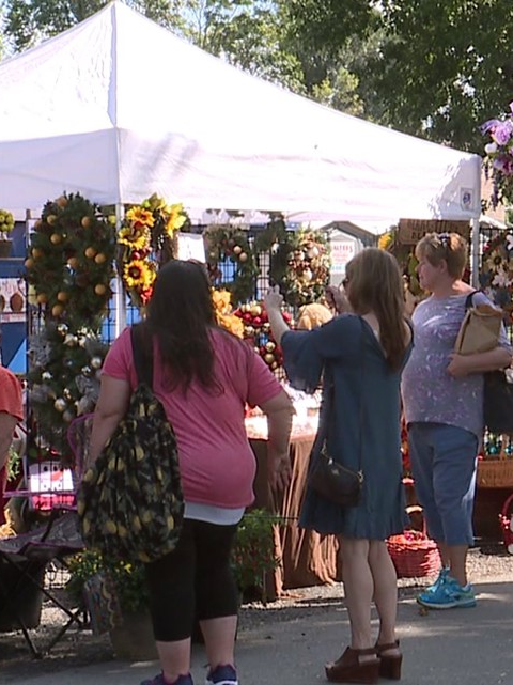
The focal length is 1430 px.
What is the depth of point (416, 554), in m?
8.203
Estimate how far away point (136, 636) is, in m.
6.332
